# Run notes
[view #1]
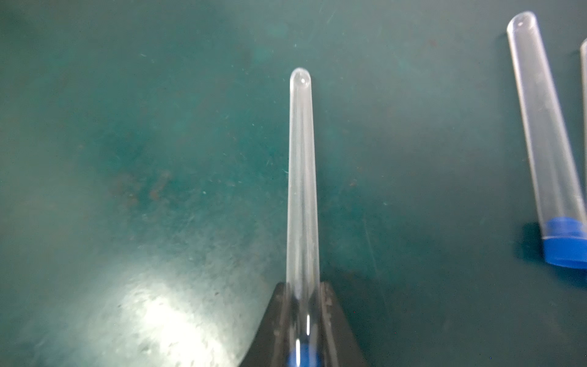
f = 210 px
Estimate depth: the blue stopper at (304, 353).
roughly 3.3 in
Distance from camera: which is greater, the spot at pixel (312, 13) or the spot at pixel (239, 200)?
the spot at pixel (312, 13)
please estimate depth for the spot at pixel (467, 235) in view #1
roughly 4.2 in
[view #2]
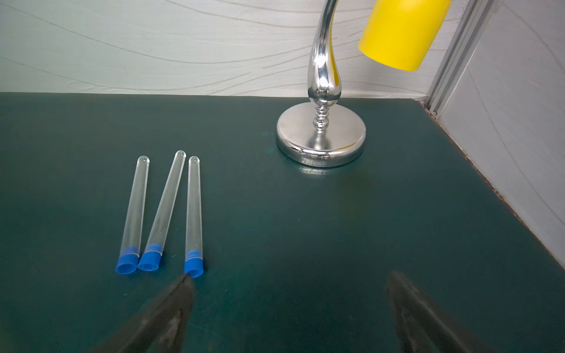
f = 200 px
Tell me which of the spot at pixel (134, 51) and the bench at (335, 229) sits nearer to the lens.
the bench at (335, 229)
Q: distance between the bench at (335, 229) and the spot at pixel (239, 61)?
roughly 15.1 in
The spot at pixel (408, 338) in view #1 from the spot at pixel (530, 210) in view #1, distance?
roughly 3.6 in
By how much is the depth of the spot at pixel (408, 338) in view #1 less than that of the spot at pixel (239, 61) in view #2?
13.1 in
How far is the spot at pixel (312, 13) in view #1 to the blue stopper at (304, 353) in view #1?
roughly 8.0 in
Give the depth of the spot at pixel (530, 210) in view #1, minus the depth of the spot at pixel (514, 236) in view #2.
-4.3 in
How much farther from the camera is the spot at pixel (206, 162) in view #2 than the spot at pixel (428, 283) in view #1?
7.5 in
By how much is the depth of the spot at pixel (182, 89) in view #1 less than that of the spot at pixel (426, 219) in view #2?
3.6 in
